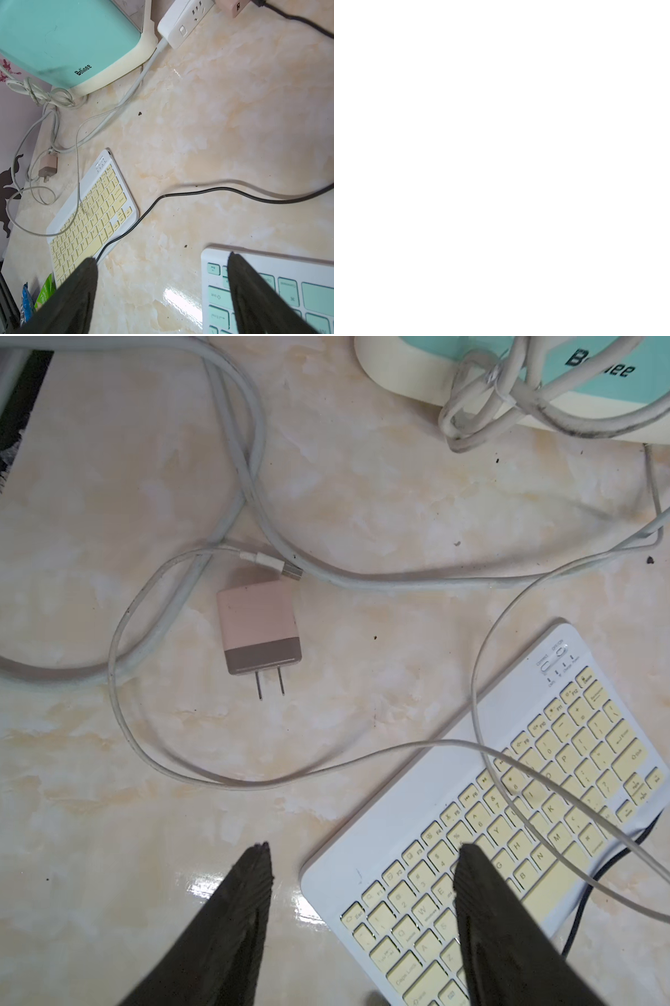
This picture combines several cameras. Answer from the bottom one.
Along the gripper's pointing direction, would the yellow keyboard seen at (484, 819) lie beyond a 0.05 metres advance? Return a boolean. true
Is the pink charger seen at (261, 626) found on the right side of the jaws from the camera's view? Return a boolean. false
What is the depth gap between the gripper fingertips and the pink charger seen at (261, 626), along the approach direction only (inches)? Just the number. 5.1
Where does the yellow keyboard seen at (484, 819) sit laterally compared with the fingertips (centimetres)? right by 8.4
